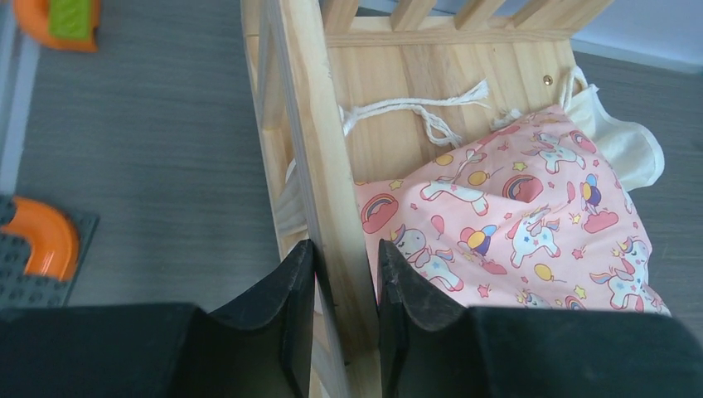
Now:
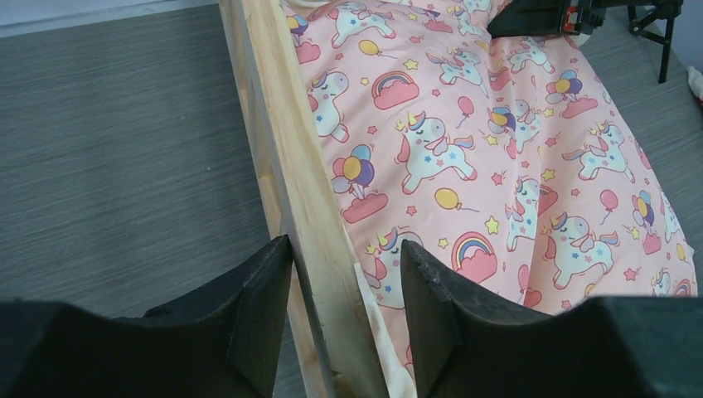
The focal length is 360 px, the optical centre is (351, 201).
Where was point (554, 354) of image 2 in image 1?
on the gripper
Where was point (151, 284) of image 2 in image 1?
[211, 251]
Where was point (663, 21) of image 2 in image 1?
out of view
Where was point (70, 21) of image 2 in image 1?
out of view
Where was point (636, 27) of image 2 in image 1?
out of view
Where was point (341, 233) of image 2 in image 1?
moved
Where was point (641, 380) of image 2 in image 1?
on the gripper
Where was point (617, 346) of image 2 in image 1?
on the gripper
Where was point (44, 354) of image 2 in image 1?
on the gripper
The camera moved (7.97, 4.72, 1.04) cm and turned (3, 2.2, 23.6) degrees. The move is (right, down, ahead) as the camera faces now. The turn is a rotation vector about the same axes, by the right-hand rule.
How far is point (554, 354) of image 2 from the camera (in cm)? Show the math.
Match in image 1: it moves with the camera, so can't triangulate
Depth by eye ≈ 4.1 cm
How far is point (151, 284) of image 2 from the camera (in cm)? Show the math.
Match in image 1: (211, 251)
Lens distortion: small
Corrected for the turn = (211, 251) rotated by (-3, -2.2, -23.6) degrees = (230, 327)
Disparity in x = 230 − 151 = 79 px
Pixels from centre = 230 − 351 = -121 px
Depth = (focal length × move right − pixels from centre × move ahead) / disparity = (360 × 7.97 − (-121) × 1.04) / 79 = (2869.2 − (-125.84)) / 79 = 2995.04 / 79 = 37.9 cm
